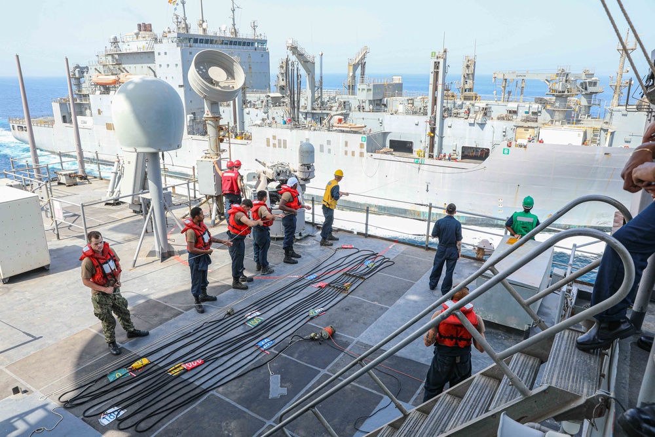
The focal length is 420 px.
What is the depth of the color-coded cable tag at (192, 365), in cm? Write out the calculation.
Edge pixels: (183, 366), (204, 361)
Physical span ≈ 26.2 cm
Span in pixels = sqrt((204 - 183)^2 + (366 - 361)^2) = 22 px
Distance from the camera = focal length * physical span / span in pixels = 420 * 26.2 / 22 = 500.2 cm
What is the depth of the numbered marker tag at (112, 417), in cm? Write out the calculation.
Edge pixels: (99, 422), (121, 408)
Physical span ≈ 26.8 cm
Span in pixels = sqrt((121 - 99)^2 + (422 - 408)^2) = 26 px
Distance from the camera = focal length * physical span / span in pixels = 420 * 26.8 / 26 = 432.9 cm
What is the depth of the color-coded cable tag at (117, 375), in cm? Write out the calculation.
Edge pixels: (107, 378), (128, 370)
Physical span ≈ 25.8 cm
Span in pixels = sqrt((128 - 107)^2 + (378 - 370)^2) = 22 px
Distance from the camera = focal length * physical span / span in pixels = 420 * 25.8 / 22 = 492.5 cm
